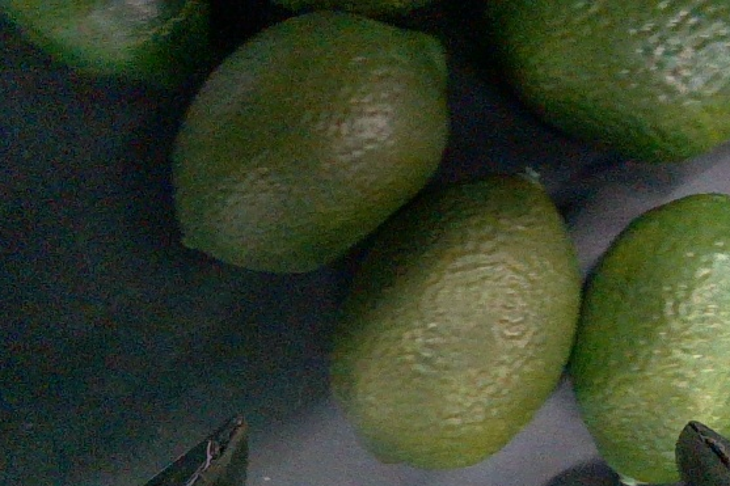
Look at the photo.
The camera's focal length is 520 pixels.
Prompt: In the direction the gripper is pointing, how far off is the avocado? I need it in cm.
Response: 4.0 cm

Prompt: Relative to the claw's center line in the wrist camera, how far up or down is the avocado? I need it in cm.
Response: up: 0.3 cm

